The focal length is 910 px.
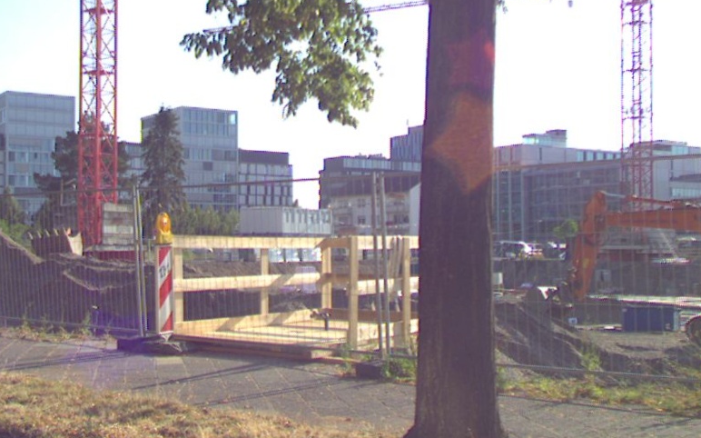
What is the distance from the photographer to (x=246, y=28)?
836 cm

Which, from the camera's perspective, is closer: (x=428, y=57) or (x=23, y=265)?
(x=428, y=57)

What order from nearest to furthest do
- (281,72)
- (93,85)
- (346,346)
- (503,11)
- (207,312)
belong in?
(503,11) < (281,72) < (346,346) < (207,312) < (93,85)

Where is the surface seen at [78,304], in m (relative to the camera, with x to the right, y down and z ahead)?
(-8.13, 2.52, 26.25)

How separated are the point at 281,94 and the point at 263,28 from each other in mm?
847

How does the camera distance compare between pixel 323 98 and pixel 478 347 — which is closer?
pixel 478 347

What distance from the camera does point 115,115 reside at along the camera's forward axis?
213 ft

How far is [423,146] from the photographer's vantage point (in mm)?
5356

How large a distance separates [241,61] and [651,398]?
19739mm

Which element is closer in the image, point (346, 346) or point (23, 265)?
point (346, 346)

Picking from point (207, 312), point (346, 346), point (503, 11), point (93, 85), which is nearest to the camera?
point (503, 11)

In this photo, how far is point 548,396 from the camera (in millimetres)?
24441

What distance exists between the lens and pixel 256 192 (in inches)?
391

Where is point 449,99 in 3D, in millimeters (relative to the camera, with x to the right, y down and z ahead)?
(526, -641, 5178)

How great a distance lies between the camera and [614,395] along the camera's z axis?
79.6ft

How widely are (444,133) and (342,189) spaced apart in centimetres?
413

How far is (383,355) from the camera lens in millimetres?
9334

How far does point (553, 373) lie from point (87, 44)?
162ft

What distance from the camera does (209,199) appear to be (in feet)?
33.7

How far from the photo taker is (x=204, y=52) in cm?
764

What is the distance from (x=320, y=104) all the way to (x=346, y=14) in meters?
1.87

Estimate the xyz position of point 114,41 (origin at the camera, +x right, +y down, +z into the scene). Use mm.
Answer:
(-17396, -12842, 65229)

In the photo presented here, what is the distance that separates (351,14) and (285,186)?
2.89 m
